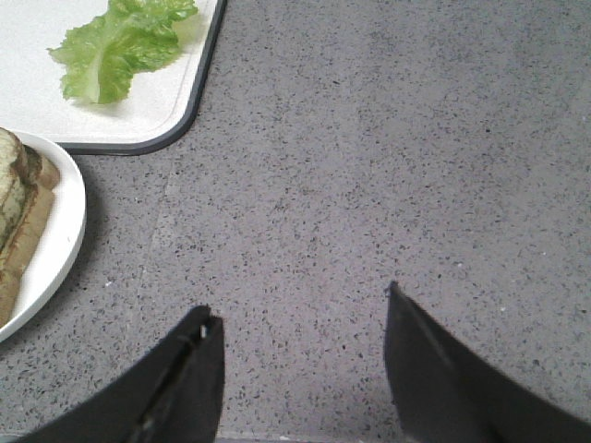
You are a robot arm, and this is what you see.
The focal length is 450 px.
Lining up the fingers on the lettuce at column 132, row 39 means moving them 14.4 centimeters to the left and 7.1 centimeters up.
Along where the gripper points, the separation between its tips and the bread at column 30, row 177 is 20.1 centimeters.
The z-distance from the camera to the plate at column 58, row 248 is 30.1 centimeters.
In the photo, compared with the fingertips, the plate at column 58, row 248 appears higher.
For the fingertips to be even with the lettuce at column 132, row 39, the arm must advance 32.6 centimeters.
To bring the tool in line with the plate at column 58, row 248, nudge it left.
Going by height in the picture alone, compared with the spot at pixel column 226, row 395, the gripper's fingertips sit higher.
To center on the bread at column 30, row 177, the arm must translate left.
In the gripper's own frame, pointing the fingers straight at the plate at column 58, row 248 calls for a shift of 15.8 centimeters to the left and 5.8 centimeters down.
